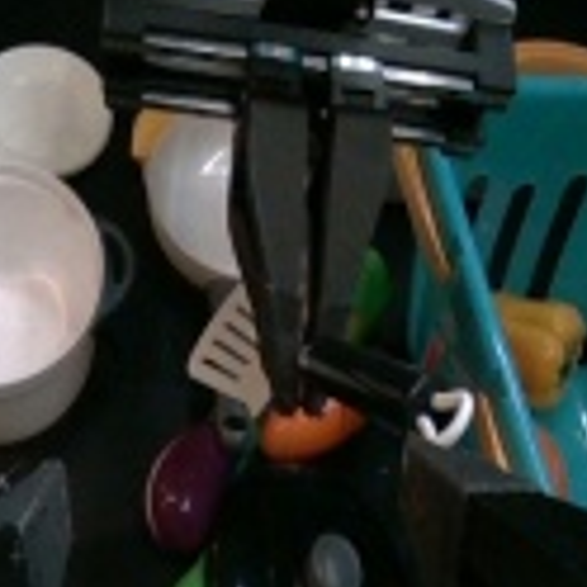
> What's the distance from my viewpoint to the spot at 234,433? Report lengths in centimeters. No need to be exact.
37 cm
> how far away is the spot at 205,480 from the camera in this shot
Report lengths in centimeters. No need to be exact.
36 cm
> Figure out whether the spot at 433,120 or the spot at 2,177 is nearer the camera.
the spot at 433,120
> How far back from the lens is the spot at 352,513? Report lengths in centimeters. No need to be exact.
38 cm
